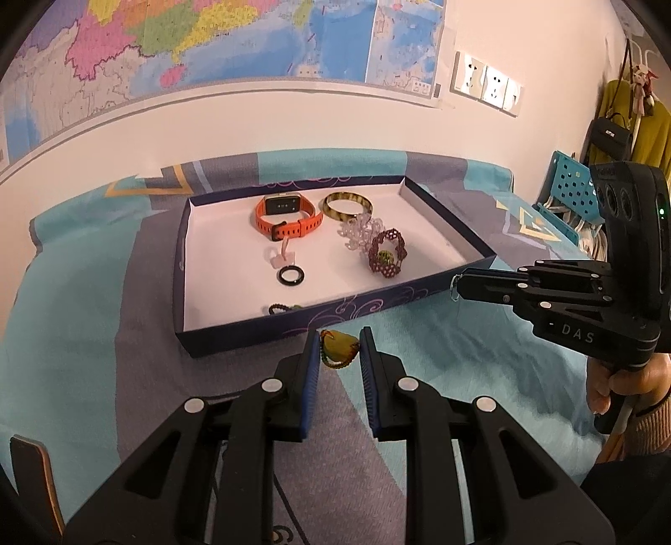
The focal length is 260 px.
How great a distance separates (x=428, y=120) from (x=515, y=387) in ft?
1.434

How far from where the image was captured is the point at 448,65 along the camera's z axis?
0.319 m

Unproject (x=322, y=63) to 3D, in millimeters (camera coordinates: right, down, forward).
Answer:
(-22, -288, 274)

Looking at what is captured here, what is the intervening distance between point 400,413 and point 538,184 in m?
0.958

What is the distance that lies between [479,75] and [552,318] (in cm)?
50.3

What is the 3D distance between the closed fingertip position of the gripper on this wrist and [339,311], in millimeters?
50

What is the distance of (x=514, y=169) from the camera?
0.563 m

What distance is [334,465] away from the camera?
0.388ft

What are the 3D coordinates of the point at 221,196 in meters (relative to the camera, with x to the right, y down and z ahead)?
(-0.134, -0.085, 0.267)

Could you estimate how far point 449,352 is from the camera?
0.184m

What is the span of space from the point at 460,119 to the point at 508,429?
1.754 ft

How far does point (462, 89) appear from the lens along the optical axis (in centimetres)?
35.7

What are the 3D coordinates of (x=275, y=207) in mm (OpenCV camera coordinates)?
(-70, -71, 281)

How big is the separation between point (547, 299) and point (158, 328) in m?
0.268

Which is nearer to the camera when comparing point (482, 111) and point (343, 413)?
point (343, 413)

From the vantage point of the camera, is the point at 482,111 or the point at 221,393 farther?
the point at 482,111

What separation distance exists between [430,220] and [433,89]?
0.848ft

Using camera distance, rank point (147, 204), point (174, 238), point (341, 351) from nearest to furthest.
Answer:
point (341, 351)
point (174, 238)
point (147, 204)

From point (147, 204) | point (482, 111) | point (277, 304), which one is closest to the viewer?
point (277, 304)

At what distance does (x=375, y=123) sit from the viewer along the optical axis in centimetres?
36.7

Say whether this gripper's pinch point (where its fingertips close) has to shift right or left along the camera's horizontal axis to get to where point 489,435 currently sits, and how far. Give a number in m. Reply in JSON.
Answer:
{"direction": "right", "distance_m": 0.042}

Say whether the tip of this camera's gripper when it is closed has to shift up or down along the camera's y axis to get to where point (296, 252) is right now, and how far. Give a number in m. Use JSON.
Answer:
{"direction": "up", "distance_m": 0.052}

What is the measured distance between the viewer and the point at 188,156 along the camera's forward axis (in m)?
0.293

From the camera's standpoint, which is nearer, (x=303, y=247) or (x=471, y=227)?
(x=303, y=247)

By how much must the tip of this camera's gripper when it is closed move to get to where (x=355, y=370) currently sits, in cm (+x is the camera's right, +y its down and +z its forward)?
(1.3, 3.4, 3.7)

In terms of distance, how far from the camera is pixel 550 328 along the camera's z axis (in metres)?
0.101

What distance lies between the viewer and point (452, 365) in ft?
0.573
